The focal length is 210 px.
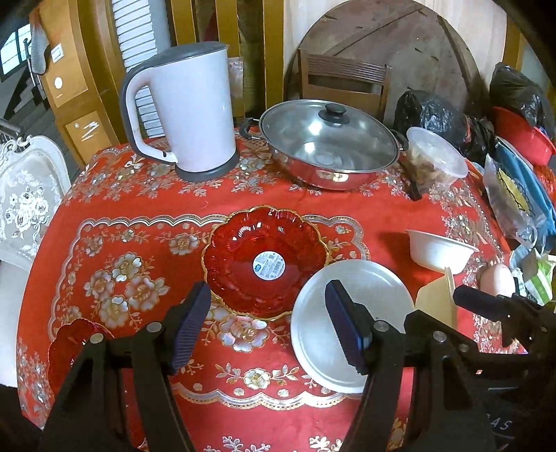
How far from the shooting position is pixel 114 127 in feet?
2.443

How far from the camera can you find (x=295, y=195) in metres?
0.365

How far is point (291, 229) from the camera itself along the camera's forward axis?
301 millimetres

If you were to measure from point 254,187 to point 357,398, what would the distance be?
36.5cm

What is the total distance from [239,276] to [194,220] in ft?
0.414

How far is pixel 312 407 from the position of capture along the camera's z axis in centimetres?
18.2

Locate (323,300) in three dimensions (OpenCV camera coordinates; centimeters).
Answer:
(6.2, 8.0, 22.2)

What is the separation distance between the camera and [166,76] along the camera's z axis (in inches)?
8.75

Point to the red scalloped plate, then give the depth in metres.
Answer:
(266, 261), 0.295 metres

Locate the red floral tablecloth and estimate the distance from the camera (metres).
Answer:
[115, 195], 0.382 metres

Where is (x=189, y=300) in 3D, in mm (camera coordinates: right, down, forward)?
(-38, 35, 96)

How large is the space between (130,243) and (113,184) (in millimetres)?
206

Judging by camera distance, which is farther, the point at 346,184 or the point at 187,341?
the point at 346,184

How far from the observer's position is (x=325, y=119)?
333mm

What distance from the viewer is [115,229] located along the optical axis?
33.0cm

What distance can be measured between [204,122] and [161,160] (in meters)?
0.107

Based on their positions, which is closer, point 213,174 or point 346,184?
point 346,184

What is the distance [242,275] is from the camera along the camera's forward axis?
28.3 centimetres

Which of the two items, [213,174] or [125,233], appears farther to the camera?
[213,174]
